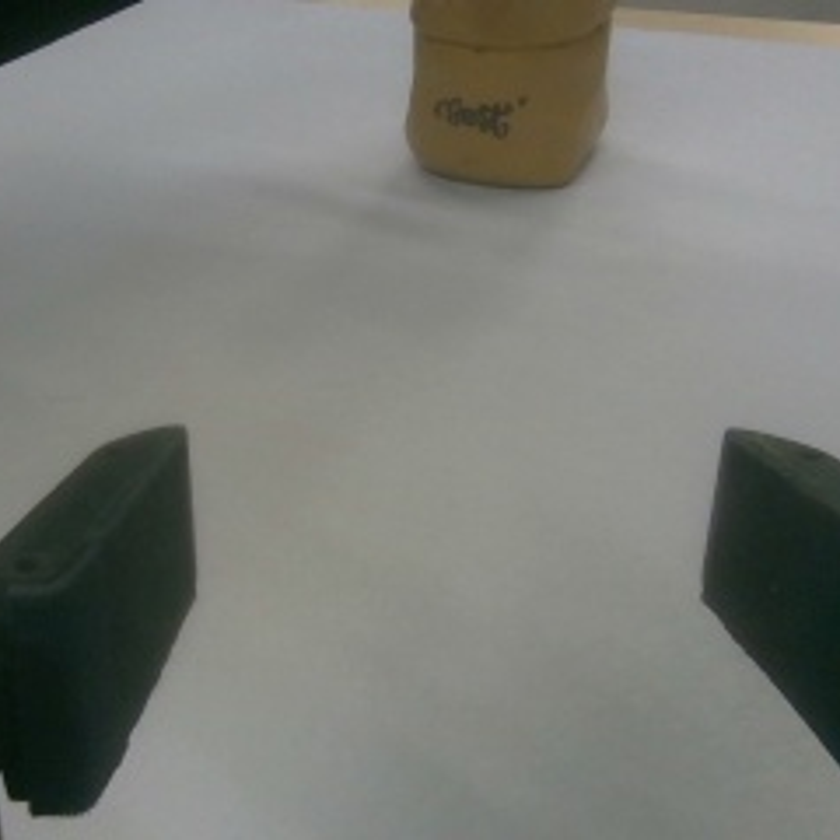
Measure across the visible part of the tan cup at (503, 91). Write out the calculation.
Real span ≈ 7.8 cm
Edges: (412, 89), (607, 95)
Span in pixels = √((607 - 412)² + (95 - 89)²) = 195 px
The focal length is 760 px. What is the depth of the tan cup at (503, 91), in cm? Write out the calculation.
Depth = focal length × real span / span in pixels = 760 × 7.8 / 195 = 30.4 cm
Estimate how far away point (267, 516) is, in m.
0.207
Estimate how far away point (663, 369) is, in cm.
23.0
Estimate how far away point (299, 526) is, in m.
0.203
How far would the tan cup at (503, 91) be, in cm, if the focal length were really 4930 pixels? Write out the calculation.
Depth = focal length × real span / span in pixels = 4930 × 7.8 / 195 = 197.2 cm
